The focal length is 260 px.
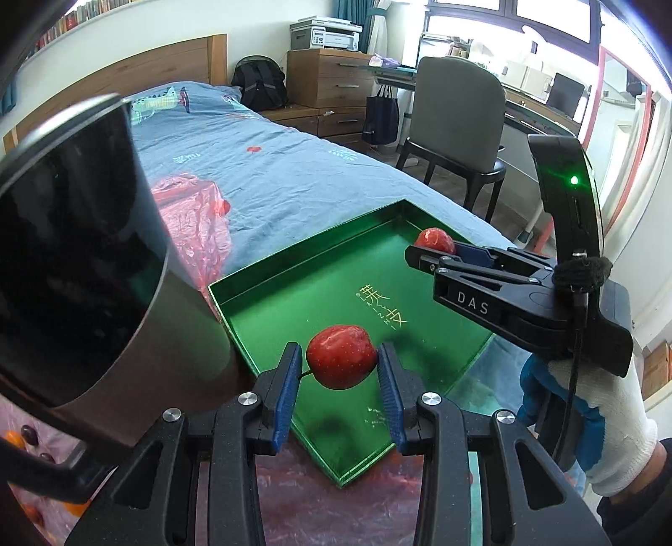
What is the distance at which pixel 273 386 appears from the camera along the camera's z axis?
85mm

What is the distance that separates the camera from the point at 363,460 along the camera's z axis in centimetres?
16.7

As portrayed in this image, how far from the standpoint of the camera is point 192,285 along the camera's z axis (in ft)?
0.44

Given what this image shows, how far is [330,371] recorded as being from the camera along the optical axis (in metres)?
0.11

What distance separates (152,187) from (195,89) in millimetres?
876

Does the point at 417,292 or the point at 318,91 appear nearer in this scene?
the point at 417,292

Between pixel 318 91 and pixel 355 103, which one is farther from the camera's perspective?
pixel 355 103

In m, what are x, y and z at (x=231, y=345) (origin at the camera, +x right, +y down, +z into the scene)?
(-0.084, 0.049, 0.190)

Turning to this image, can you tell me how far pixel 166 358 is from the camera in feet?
0.31

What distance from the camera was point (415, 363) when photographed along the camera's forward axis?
23.0 cm

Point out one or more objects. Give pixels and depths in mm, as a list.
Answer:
- red fruit (341,356): 106 mm

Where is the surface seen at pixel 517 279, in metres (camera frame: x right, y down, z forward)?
(0.101, -0.003, 0.119)

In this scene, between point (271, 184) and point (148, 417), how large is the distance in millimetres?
421

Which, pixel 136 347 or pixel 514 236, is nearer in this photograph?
pixel 136 347

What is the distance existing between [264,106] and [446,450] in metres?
1.68

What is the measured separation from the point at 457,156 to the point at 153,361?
1.11 metres

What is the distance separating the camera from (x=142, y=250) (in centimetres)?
7.7

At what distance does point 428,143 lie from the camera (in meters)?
0.94
